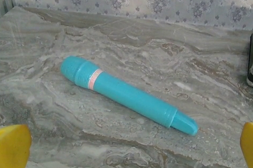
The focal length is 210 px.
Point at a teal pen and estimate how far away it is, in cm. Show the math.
Position in the image: (126, 99)
Edges: (62, 62), (196, 133)
Apparent size = sqrt((196 - 62)^2 + (133 - 62)^2) = 152 px
True size ≈ 23.5 cm
Depth = focal length * true size / apparent size = 210 * 23.5 / 152 = 32.5 cm
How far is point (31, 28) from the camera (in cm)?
49.6
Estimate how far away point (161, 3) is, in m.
0.585
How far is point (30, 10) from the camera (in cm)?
56.7
